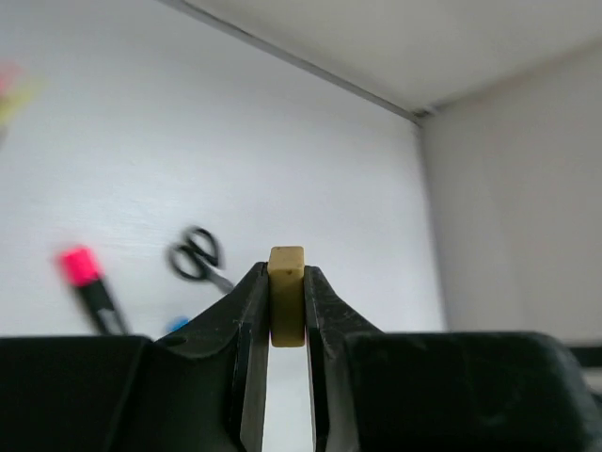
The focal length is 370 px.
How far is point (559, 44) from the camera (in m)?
0.70
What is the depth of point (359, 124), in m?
0.76
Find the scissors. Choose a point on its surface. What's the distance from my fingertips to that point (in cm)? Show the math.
Where the fingertips would meet: at (289, 271), depth ≈ 14.9 cm
Scissors: at (203, 261), depth ≈ 45.0 cm
Ahead = object depth - fingertip depth = 45.0 - 14.9 = 30.1 cm
Right of the fingertips ≈ -11.7 cm
Down from the fingertips ≈ 2.0 cm
Distance = √(ahead² + right² + down²) = √(30.1² + (-11.7)² + 2.0²) = 32.4 cm
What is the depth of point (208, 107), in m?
0.50
